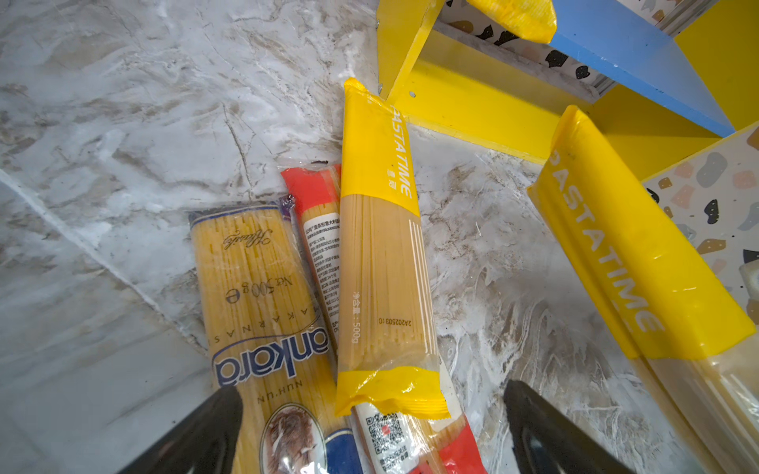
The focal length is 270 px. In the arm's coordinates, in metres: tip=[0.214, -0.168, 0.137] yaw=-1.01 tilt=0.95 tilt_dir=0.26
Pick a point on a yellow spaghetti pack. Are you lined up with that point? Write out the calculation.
Yellow spaghetti pack: at (388, 361)
Going straight down, the gripper lands at: (314, 392)
Offset right in the picture ≈ 0.042 m
Offset up in the picture ≈ 0.018 m
Picture right, in the arm's axes = (cos(yaw), sin(yaw)) = (cos(-1.01), sin(-1.01)) = (0.532, -0.847)
Picture up, in the arm's axes = (-sin(yaw), cos(yaw)) = (0.847, 0.532)
Move = offset right · picture right + offset up · picture up = 0.042 · (0.532, -0.847) + 0.018 · (0.847, 0.532) = (0.038, -0.026) m
Target = tip + move = (0.214, -0.168) + (0.038, -0.026) = (0.252, -0.194) m
Distance to move = √(0.038² + (-0.026)²) = 0.046 m
Lined up (within 0.02 m)? 0.046 ≥ 0.02, so no
